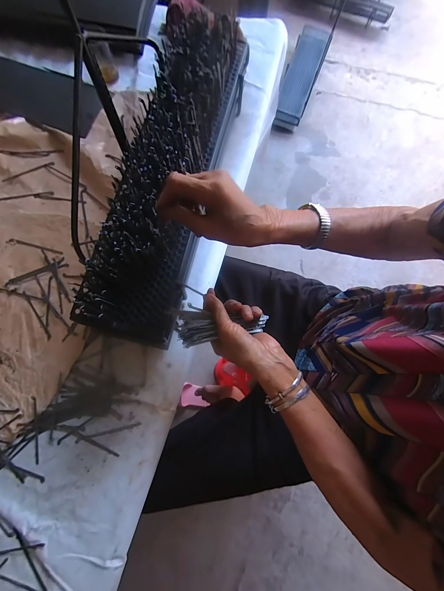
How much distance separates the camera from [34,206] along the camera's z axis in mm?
520

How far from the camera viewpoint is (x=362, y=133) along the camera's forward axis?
1405mm

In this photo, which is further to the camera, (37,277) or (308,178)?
(308,178)

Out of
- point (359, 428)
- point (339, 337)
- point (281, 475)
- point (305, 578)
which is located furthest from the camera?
point (305, 578)

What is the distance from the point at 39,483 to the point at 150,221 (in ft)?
1.47

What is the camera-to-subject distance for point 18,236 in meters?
0.50

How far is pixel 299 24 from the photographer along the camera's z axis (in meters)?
1.92

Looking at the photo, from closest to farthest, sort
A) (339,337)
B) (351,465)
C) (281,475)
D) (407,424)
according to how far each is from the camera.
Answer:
(407,424)
(351,465)
(339,337)
(281,475)

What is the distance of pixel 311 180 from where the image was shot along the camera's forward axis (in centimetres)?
132.6

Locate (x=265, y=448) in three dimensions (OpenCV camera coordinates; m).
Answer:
(0.078, 0.287, 0.423)

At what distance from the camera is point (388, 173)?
1.31m

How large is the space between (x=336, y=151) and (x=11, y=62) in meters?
1.32

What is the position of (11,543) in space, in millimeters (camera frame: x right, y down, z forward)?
(-321, 381, 325)

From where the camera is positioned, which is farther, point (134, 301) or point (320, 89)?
point (320, 89)

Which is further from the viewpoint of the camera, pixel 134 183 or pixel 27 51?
pixel 27 51

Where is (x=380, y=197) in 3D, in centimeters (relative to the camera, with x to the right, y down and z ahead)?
(78.4, -46.9, 130.8)

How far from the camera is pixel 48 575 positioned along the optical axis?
0.31m

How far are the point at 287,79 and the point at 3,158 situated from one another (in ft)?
4.29

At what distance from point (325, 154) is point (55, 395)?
153.4 centimetres

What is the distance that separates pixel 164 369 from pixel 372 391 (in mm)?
312

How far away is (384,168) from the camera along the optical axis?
1313 millimetres

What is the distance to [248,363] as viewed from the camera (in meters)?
0.29

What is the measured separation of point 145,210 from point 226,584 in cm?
120.6
